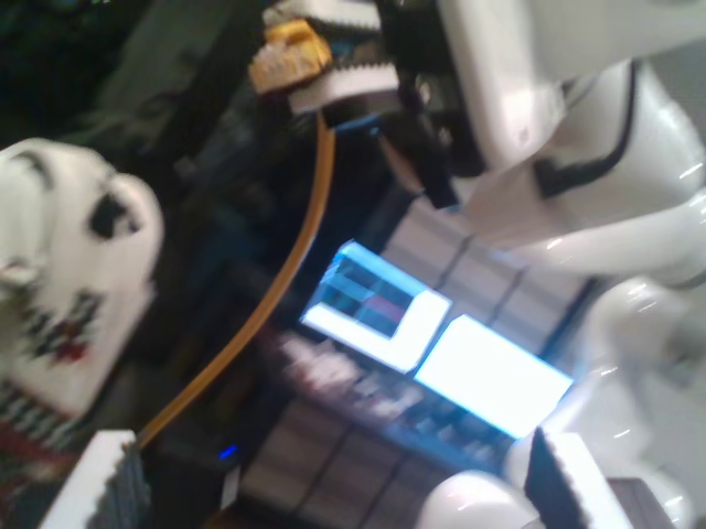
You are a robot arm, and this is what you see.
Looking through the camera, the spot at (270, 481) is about 90.7in away.
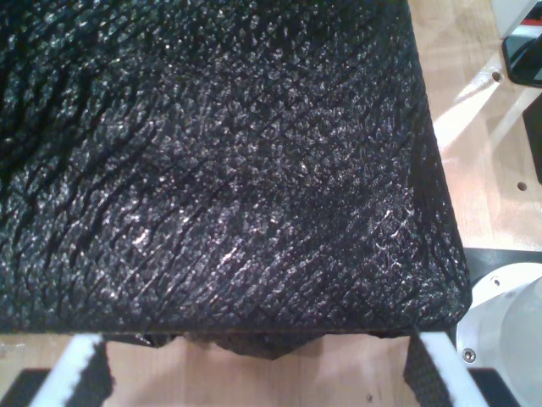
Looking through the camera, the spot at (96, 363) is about 5.0in away.
